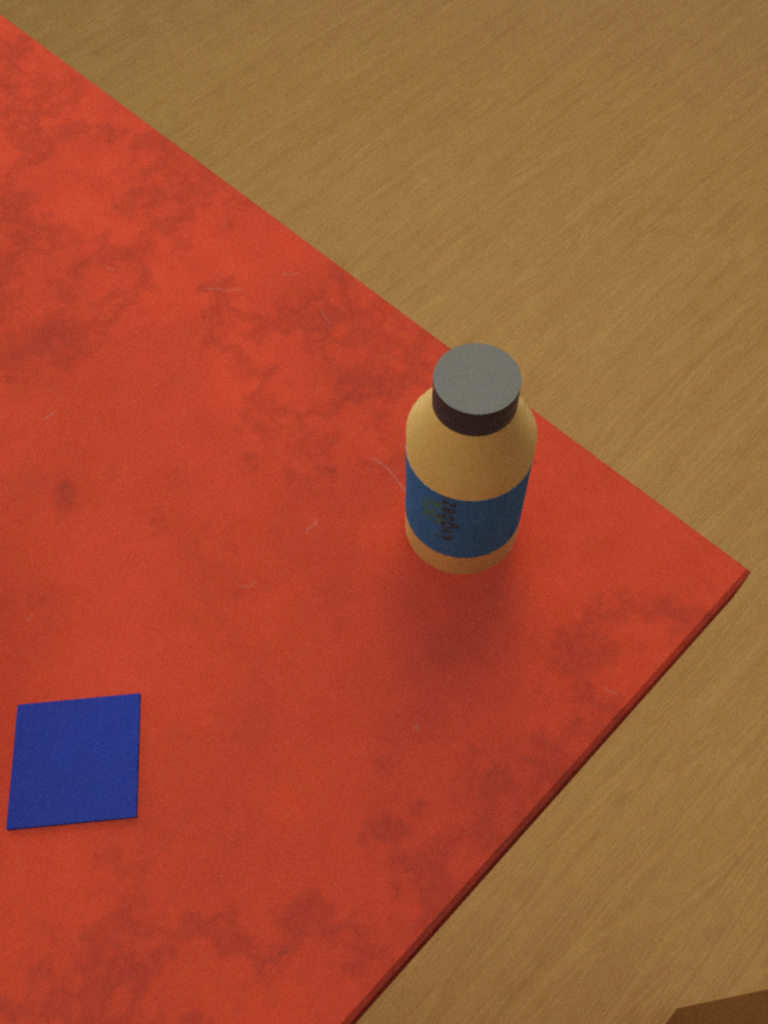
Estimate, in the real 3D scene, the distance from point column 80, row 715 to the tile at column 75, row 762.
Answer: Around 0.018 m.
In this picture, how far from the camera is the bottle at column 468, row 460?
Answer: I'd estimate 0.342 m.
how far the bottle at column 468, row 460 from point column 385, row 223
Answer: Roughly 1.335 m.
I'd like the distance from the camera to point column 417, row 534.
Answer: It's 0.399 m away.
Depth of the tile at column 75, row 762 from the viewer?
Answer: 0.371 m or so.
